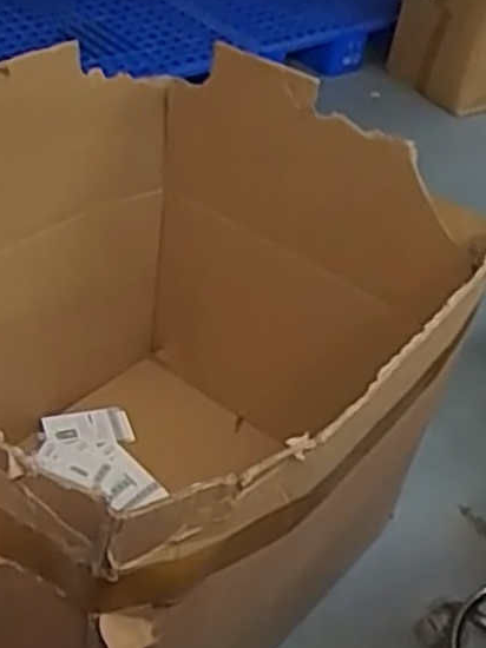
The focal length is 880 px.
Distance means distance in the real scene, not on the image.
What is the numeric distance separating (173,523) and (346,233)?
78.7cm

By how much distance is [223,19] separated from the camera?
8.463 ft

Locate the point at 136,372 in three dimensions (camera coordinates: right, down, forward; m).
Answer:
(-0.199, 0.091, 1.629)

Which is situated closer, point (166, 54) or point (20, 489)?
point (20, 489)

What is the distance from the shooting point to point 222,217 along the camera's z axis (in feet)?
4.78

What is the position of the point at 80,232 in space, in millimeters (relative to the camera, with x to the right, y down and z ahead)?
(-254, -142, 1370)

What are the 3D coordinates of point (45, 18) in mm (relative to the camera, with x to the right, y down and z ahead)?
(-522, -805, 2331)

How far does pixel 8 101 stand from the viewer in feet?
3.72

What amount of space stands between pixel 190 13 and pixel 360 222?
1518 mm

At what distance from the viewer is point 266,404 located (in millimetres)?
1592

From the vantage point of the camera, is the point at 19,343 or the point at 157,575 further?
the point at 19,343

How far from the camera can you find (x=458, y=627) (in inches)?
49.05

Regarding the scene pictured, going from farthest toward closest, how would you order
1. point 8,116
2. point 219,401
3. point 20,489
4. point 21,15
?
point 21,15, point 219,401, point 8,116, point 20,489

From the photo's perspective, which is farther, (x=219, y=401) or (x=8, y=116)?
(x=219, y=401)

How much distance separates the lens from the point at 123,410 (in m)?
1.56

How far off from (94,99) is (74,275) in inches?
11.78

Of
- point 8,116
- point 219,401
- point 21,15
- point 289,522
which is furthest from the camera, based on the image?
point 21,15

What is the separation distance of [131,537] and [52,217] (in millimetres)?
766

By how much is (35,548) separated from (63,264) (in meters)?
0.76

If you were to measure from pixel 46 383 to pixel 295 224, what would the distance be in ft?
1.61

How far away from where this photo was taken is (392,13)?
271.8 centimetres

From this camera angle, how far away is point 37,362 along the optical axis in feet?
4.71

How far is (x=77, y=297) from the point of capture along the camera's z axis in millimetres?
1448
